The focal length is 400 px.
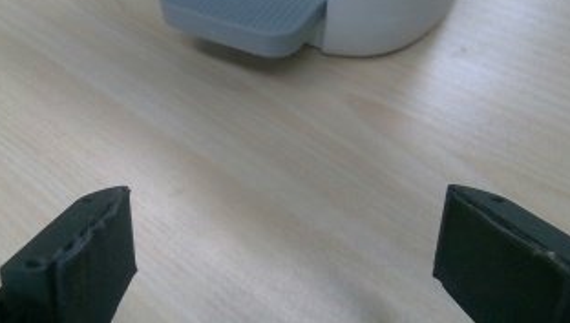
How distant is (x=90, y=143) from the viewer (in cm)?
16.0

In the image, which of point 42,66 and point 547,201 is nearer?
point 547,201

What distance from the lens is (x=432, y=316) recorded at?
12.9cm

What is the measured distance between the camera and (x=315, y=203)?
15.1 centimetres

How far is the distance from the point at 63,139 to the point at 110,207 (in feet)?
0.347

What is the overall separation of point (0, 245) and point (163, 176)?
62 millimetres

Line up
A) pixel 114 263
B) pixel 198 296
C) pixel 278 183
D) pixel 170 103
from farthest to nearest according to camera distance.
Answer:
pixel 170 103, pixel 278 183, pixel 198 296, pixel 114 263

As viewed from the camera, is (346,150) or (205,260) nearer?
(205,260)

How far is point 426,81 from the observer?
19.7 centimetres

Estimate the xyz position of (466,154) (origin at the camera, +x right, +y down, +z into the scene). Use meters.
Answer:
(0.074, -0.003, 0.171)

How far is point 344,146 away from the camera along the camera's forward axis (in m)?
0.169

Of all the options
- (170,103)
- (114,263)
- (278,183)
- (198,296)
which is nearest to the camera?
(114,263)

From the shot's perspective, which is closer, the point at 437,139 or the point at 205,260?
the point at 205,260

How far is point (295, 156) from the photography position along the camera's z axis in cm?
16.4

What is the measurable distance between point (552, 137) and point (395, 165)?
7.2cm

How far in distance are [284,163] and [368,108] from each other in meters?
0.050

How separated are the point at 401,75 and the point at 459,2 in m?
0.078

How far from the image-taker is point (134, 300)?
123 millimetres

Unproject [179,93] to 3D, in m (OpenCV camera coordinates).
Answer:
(-0.049, -0.031, 0.181)

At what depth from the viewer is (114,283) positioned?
0.075m

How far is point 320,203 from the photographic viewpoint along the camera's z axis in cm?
15.1

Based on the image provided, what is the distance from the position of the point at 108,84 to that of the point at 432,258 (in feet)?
0.513

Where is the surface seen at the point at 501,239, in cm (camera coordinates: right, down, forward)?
(3.9, 1.4, 7.5)
